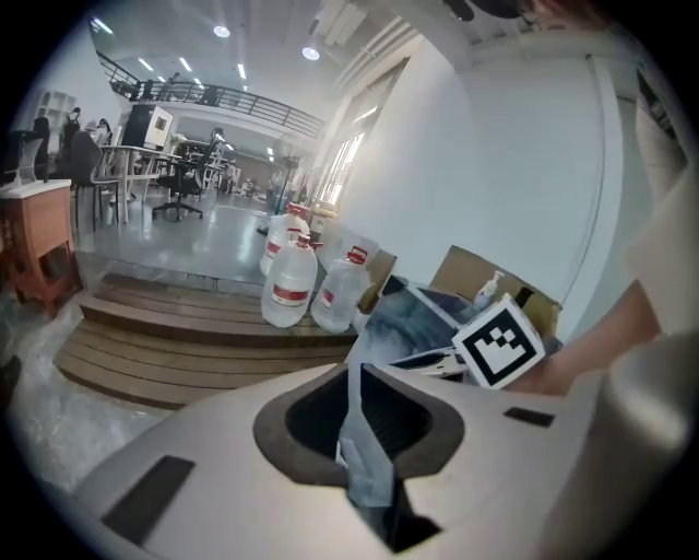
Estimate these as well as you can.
The extra depth of the point at (387, 211) over the point at (439, 201) is 44 cm.
The extra depth of the point at (276, 324) over the point at (380, 334) is 45 cm.
The extra depth of the point at (224, 246) over the point at (475, 302) is 72 cm.
The camera is separated from the point at (484, 328) by 13 cm.
Taking depth into account, the point at (224, 246) and the point at (387, 211) are 154 cm apart.
